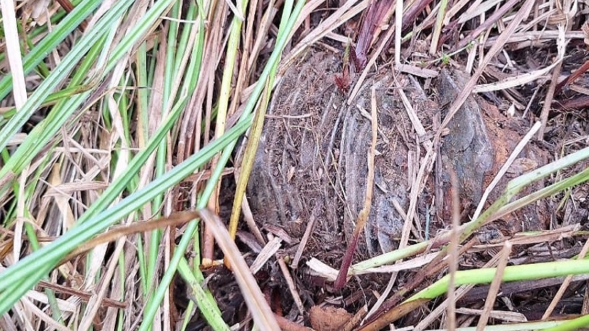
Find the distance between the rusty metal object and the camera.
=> 28.4 cm
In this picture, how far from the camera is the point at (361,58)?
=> 29.4 cm
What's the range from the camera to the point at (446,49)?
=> 29.9 cm
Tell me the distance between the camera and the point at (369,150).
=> 28.1 cm
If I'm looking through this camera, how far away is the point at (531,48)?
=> 29.9 cm
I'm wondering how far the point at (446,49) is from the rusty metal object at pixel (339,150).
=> 6.7 cm
